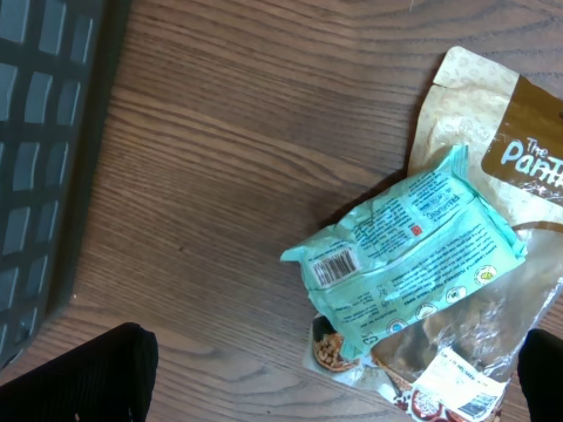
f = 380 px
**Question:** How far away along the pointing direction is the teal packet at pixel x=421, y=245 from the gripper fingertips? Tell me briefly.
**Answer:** 114 mm forward.

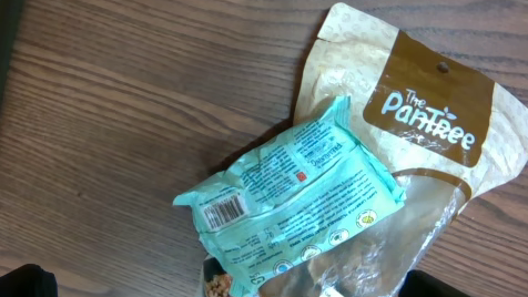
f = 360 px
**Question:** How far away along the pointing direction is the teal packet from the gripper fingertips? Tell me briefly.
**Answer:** 114 mm forward.

